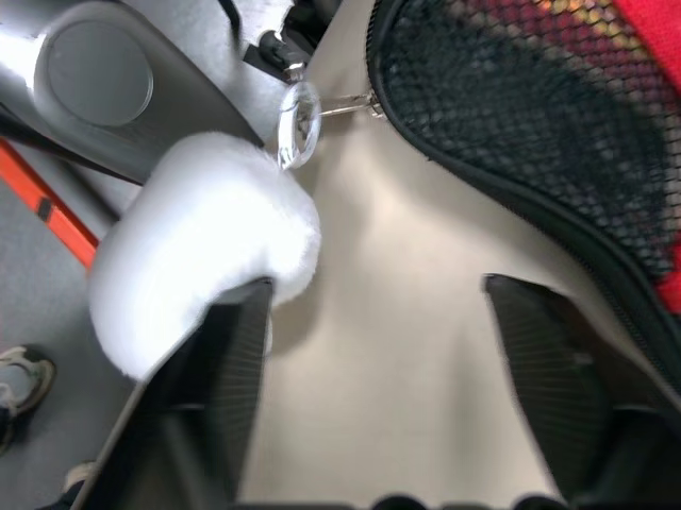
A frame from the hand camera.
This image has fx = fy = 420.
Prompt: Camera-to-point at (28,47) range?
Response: around 0.206 meters

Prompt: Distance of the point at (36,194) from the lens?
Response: around 0.715 meters

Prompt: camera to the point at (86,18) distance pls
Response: around 0.215 meters

